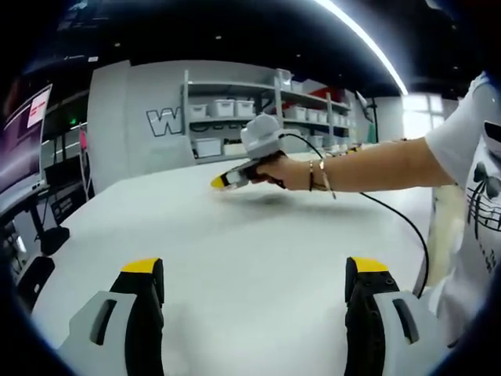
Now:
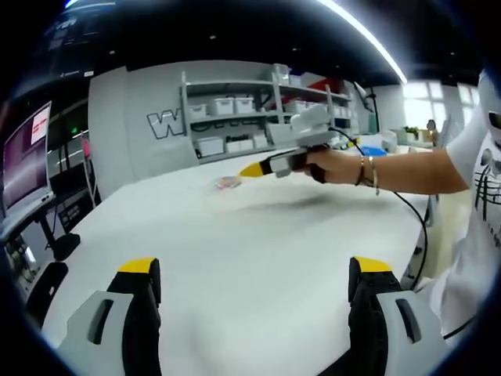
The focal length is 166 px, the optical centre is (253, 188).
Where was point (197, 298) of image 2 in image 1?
[197, 309]
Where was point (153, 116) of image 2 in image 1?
[152, 113]
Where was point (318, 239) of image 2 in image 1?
[327, 246]
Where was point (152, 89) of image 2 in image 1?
[153, 86]
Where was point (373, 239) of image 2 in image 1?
[381, 247]
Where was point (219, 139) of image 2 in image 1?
[217, 141]
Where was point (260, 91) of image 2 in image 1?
[261, 95]
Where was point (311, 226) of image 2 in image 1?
[319, 233]
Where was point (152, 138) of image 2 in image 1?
[150, 135]
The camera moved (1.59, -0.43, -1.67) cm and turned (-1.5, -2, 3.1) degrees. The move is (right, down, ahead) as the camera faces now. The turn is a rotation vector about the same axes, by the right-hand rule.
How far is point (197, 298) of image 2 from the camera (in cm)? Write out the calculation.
Match in image 1: (197, 309)
Lens distortion: too large to triangulate
Depth: about 12.5 cm
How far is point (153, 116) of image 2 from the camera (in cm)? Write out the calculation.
Match in image 1: (152, 113)
Lens distortion: too large to triangulate
Depth: about 215.0 cm
